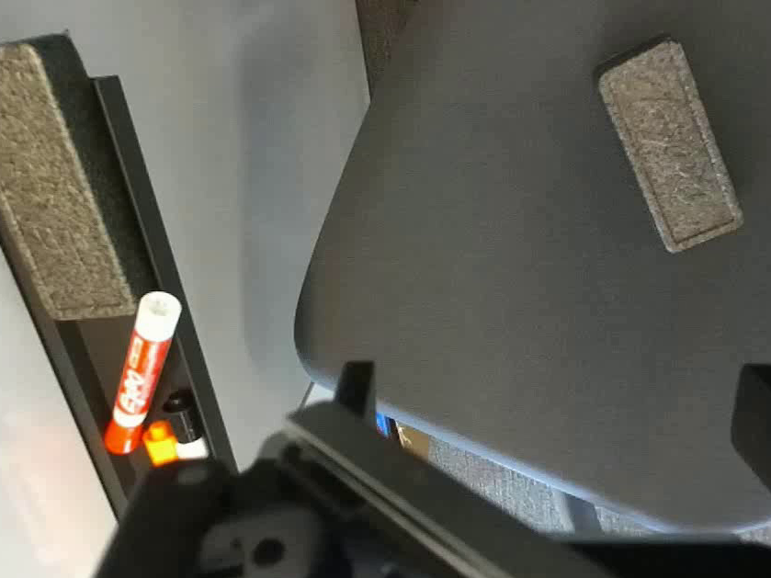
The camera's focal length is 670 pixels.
<question>Say the depth of the eraser.</question>
<answer>~433 mm</answer>
<question>Need the eraser's length.</question>
<answer>~137 mm</answer>
<question>What depth would a depth sensor at the camera report for the chair seat?</question>
<answer>~483 mm</answer>
